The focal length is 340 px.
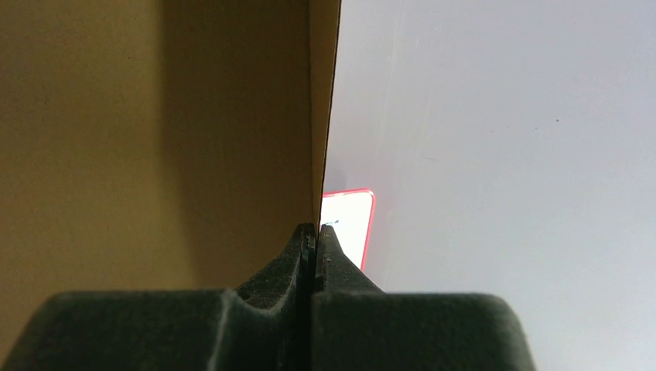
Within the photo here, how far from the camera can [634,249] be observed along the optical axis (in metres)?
0.511

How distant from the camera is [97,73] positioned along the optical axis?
16.2 cm

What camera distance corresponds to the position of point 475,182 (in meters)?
0.537

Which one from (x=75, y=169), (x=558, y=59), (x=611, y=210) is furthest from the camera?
(x=611, y=210)

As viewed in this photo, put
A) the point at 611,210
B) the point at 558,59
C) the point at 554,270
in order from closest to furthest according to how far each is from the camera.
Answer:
the point at 558,59, the point at 611,210, the point at 554,270

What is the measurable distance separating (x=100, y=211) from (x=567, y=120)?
1.881ft

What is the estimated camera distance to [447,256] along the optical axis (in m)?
0.582

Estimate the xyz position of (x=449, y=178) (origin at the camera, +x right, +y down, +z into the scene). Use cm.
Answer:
(19.5, -1.5, 54.5)

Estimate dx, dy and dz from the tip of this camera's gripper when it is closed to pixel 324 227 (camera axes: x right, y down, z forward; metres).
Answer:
(0.003, -0.003, -0.016)

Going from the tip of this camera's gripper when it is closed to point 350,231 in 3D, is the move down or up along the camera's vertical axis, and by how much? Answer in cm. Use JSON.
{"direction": "down", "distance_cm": 5.1}

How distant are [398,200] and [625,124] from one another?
0.341m

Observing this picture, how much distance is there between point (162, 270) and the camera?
186 mm

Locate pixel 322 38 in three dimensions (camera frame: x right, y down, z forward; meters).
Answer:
(-0.004, -0.072, 0.161)

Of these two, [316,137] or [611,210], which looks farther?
[611,210]

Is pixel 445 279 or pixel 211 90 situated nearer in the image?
pixel 211 90

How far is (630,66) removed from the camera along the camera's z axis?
1.492 ft

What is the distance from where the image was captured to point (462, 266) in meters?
0.579

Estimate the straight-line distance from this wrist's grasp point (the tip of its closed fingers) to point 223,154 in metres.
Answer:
0.068

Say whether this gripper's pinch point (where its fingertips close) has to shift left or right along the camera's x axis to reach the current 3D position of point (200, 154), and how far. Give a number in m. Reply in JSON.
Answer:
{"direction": "left", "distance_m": 0.062}

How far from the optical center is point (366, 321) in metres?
0.031

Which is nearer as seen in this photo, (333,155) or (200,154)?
(200,154)

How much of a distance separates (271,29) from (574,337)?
2.273 feet

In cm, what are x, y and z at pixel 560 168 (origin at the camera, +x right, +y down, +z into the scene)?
(35.0, -2.8, 50.4)

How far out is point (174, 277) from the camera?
0.188m

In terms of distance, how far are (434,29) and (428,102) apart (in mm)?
106

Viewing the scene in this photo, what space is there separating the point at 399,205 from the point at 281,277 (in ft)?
1.675
